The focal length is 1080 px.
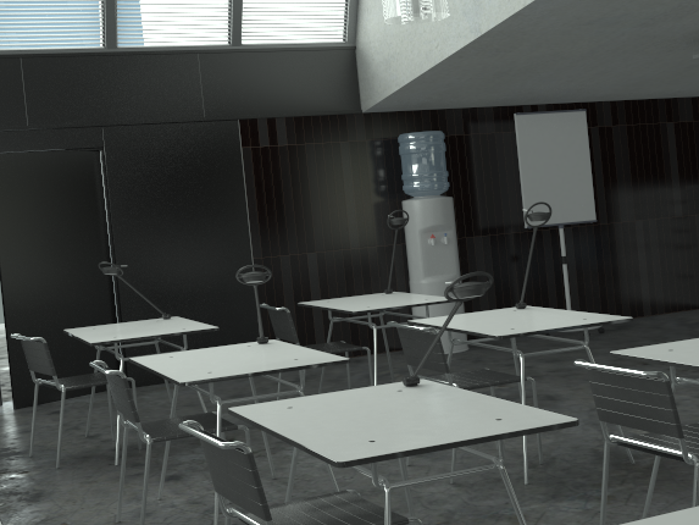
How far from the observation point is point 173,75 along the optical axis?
26.9ft

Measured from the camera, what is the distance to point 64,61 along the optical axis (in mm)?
7869

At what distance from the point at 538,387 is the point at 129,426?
319cm

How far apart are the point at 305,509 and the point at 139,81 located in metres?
5.57

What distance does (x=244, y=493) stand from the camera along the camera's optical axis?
286cm

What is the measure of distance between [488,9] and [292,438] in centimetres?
467

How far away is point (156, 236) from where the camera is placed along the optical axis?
8.18m

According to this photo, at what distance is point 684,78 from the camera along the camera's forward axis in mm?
9364

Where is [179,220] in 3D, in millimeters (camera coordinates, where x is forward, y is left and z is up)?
(8251, 1303, 323)

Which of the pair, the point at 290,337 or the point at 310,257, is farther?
the point at 310,257

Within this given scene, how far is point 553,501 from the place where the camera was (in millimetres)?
4469

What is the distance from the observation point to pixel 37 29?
778 cm

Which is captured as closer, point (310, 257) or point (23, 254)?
point (23, 254)

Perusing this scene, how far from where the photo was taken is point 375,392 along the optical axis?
3.53 metres

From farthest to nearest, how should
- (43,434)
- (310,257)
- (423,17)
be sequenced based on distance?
(310,257), (43,434), (423,17)

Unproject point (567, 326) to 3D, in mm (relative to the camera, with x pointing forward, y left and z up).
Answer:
(4782, -951, -278)

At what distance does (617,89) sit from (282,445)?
16.7ft

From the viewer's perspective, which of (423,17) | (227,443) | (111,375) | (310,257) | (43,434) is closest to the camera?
(227,443)

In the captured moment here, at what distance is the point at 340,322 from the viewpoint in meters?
8.80

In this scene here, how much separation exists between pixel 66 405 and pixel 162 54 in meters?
2.72

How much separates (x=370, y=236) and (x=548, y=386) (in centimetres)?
242

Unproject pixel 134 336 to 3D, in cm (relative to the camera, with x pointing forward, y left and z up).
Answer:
(571, 114, -39)

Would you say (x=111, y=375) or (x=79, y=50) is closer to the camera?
(x=111, y=375)
